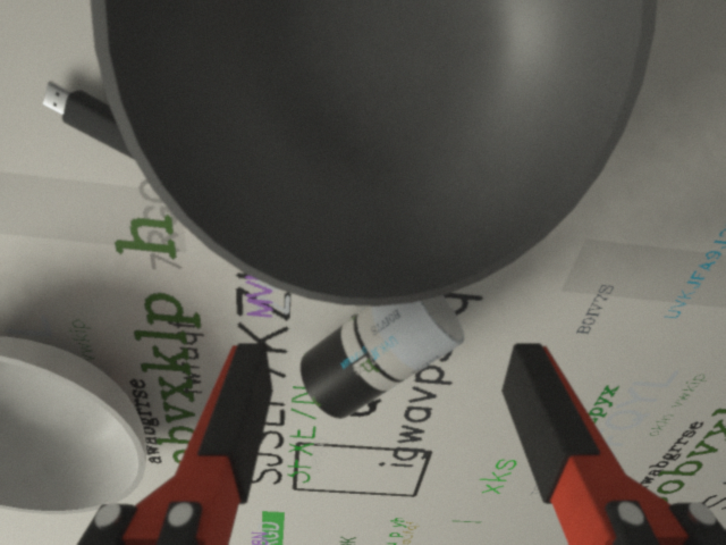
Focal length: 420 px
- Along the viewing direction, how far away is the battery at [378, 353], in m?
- It's roughly 0.153m from the lens.
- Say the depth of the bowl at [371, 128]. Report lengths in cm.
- The bowl at [371, 128] sits about 13.6cm away.
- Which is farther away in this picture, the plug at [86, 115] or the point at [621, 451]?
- The point at [621, 451] sits farther back.
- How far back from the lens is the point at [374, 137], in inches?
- 5.4in from the camera.
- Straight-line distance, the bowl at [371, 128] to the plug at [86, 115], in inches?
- Roughly 3.5in in a straight line.
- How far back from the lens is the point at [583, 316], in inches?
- The point at [583, 316] sits about 7.3in away.
